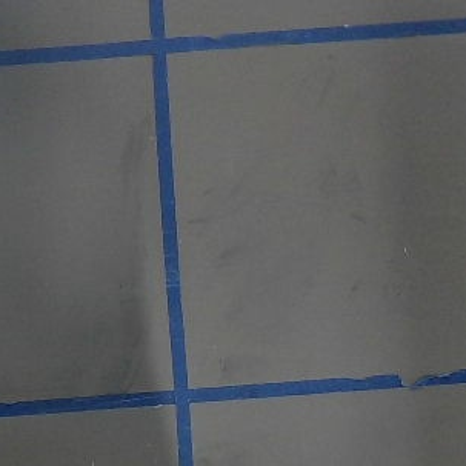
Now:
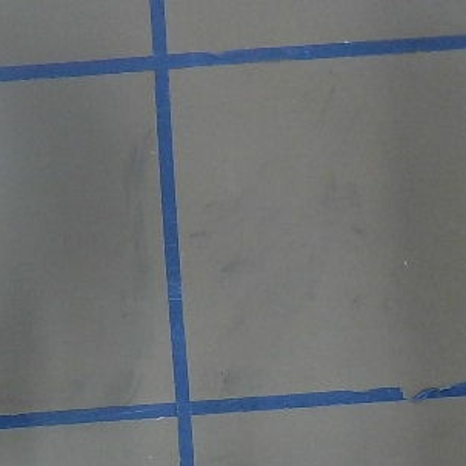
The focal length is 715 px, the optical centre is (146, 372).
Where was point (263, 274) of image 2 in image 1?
[262, 261]
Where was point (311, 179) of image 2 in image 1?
[310, 165]
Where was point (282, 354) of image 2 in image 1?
[280, 341]
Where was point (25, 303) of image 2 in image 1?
[22, 291]
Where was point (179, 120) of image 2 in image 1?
[177, 106]
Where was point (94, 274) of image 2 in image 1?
[92, 261]
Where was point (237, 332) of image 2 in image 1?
[236, 320]
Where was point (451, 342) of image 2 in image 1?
[450, 329]
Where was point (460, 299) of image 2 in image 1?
[460, 286]
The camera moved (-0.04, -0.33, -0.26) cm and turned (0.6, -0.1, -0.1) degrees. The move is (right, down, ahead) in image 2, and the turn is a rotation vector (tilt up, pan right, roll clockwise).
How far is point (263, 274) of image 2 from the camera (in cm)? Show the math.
Match in image 1: (262, 261)
Lens distortion: small
Without the rotation = (262, 261) rotated by (-0.6, 0.1, 0.1) degrees = (263, 269)
Shift in y = 269 − 274 = -5 px, too small to triangulate
Depth by eye ≈ 49.5 cm
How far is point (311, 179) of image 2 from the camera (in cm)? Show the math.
Match in image 1: (310, 165)
Lens distortion: small
Without the rotation = (310, 165) rotated by (-0.6, 0.1, 0.1) degrees = (311, 173)
Shift in y = 173 − 179 = -6 px, too small to triangulate
Depth by eye ≈ 49.3 cm
